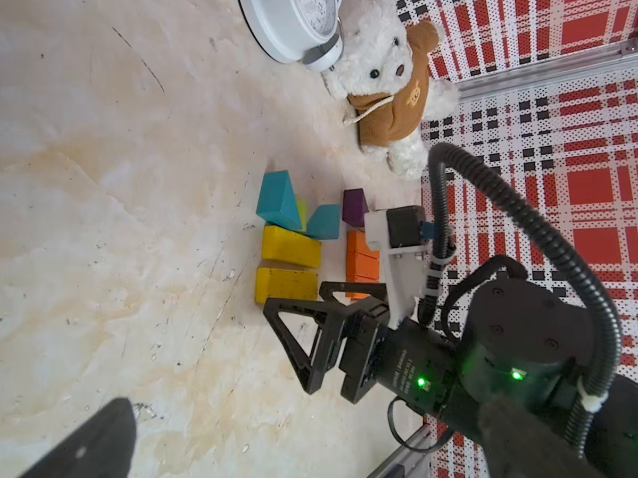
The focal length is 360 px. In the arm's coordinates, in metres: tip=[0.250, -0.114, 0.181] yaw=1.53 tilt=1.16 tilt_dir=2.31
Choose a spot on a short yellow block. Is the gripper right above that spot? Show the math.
Short yellow block: at (293, 248)
Where the gripper would land: (23, 366)
Error right in the image ≈ 0.214 m
Error up in the image ≈ 0.082 m
Image right, in the arm's axes = (cos(yaw), sin(yaw)) = (cos(1.53), sin(1.53)) = (0.041, 0.999)
Image up, in the arm's axes = (-sin(yaw), cos(yaw)) = (-0.999, 0.041)
Move = error right × image right + error up × image up = 0.214 × (0.041, 0.999) + 0.082 × (-0.999, 0.041) = (-0.073, 0.217) m
New position = tip + move = (0.250, -0.114) + (-0.073, 0.217) = (0.177, 0.103) m
Length of the move = √((-0.073)² + 0.217²) = 0.229 m
Lined up (within 0.02 m)? 0.229 ≥ 0.02, so no
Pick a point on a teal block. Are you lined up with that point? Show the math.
Teal block: at (275, 208)
Where the gripper would land: (23, 366)
Error right in the image ≈ 0.171 m
Error up in the image ≈ 0.111 m
Image right, in the arm's axes = (cos(yaw), sin(yaw)) = (cos(1.53), sin(1.53)) = (0.041, 0.999)
Image up, in the arm's axes = (-sin(yaw), cos(yaw)) = (-0.999, 0.041)
Move = error right × image right + error up × image up = 0.171 × (0.041, 0.999) + 0.111 × (-0.999, 0.041) = (-0.104, 0.175) m
New position = tip + move = (0.250, -0.114) + (-0.104, 0.175) = (0.146, 0.061) m
Length of the move = √((-0.104)² + 0.175²) = 0.204 m
Lined up (within 0.02 m)? 0.204 ≥ 0.02, so no
